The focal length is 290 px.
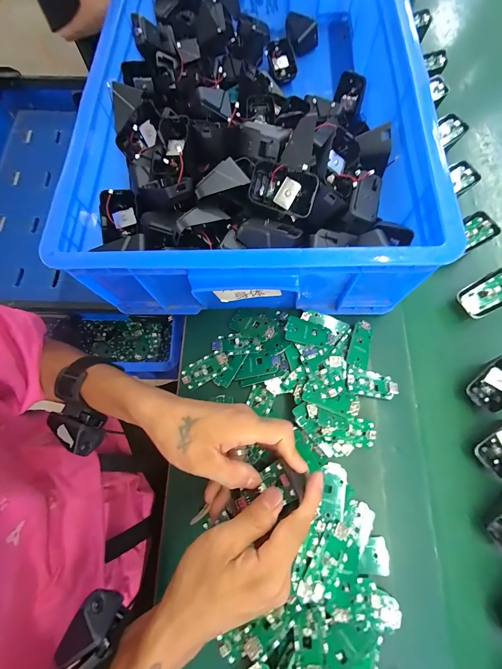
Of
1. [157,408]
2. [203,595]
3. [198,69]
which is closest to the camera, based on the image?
[203,595]

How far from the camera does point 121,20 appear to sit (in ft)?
1.32

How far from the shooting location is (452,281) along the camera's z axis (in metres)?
0.42

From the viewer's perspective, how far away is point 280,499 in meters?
0.23

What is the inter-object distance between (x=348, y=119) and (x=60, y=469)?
0.67m

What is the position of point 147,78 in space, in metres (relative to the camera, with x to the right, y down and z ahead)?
(-0.148, -0.367, 0.408)

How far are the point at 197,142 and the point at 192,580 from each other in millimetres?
434

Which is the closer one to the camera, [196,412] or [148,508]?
[196,412]

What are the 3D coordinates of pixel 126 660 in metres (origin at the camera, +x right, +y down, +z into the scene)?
(-0.093, 0.244, 0.214)

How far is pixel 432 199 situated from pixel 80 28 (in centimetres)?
92.9

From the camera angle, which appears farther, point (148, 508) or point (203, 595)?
point (148, 508)

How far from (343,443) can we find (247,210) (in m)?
0.29

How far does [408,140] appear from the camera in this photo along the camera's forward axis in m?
0.32

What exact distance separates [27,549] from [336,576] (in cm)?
32.8

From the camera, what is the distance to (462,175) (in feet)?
1.40

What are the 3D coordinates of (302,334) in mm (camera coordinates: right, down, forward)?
(64, 0, 354)

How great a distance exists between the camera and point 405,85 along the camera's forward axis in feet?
1.08

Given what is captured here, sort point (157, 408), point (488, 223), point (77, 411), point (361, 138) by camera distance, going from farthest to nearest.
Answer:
point (488, 223) → point (361, 138) → point (77, 411) → point (157, 408)

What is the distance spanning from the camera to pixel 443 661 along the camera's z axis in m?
0.27

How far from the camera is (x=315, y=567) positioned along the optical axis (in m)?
0.28

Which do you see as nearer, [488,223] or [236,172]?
[236,172]

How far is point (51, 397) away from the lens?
332 mm

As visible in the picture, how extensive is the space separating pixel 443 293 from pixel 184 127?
41.6 cm
